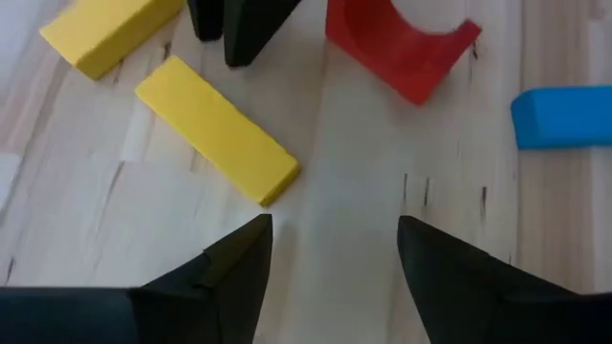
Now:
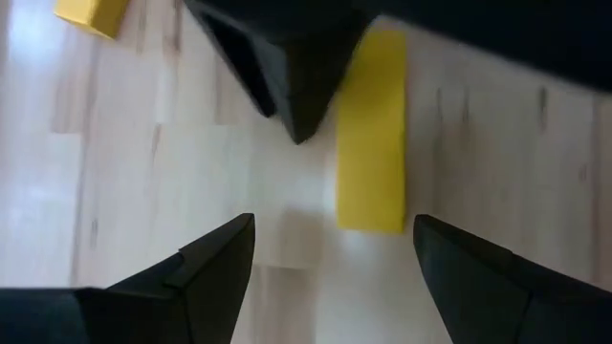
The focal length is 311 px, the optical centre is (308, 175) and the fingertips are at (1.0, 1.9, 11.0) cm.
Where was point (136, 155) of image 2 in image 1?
[88, 189]
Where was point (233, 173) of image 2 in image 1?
[202, 223]
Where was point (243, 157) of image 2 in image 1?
[214, 208]
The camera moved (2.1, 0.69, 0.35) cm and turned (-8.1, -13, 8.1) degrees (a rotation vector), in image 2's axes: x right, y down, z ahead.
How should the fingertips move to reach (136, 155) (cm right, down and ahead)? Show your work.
Same point in image 1: (88, 189)
Lens distortion: small
Corrected for the turn = (88, 189) rotated by (8.1, 13, -8.1) degrees = (181, 168)
Parallax in x = 181 − 136 = 45 px
Pixels from centre = 181 − 308 = -127 px
Depth = (focal length × move right − pixels from centre × move ahead) / parallax = (311 × 2.1 − (-127) × 0.35) / 45 = (653.1 − (-44.45)) / 45 = 697.55 / 45 = 15.5 cm
Right of the camera = (x − centre x) × depth / focal length = (136 − 308) × 15.5 / 311 = -8.6 cm
Down from the camera = (y − centre y) × depth / focal length = (155 − 175) × 15.5 / 311 = -1.0 cm
Offset = (right, down, depth) − fingertips = (-8.6, -1.0, 15.5) − (1.0, 1.9, 11.0) = (-9.6, -2.9, 4.5) cm
Between the fingers? no
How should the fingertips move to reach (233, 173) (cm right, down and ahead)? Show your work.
Same point in image 1: (202, 223)
Lens distortion: small
Corrected for the turn = (202, 223) rotated by (8.1, 13, -8.1) degrees = (281, 186)
Parallax in x = 281 − 233 = 48 px
Pixels from centre = 281 − 308 = -27 px
Depth = (focal length × move right − pixels from centre × move ahead) / parallax = (311 × 2.1 − (-27) × 0.35) / 48 = (653.1 − (-9.45)) / 48 = 662.55 / 48 = 13.8 cm
Right of the camera = (x − centre x) × depth / focal length = (233 − 308) × 13.8 / 311 = -3.3 cm
Down from the camera = (y − centre y) × depth / focal length = (173 − 175) × 13.8 / 311 = -0.1 cm
Offset = (right, down, depth) − fingertips = (-3.3, -0.1, 13.8) − (1.0, 1.9, 11.0) = (-4.3, -2.0, 2.8) cm
Between the fingers? no
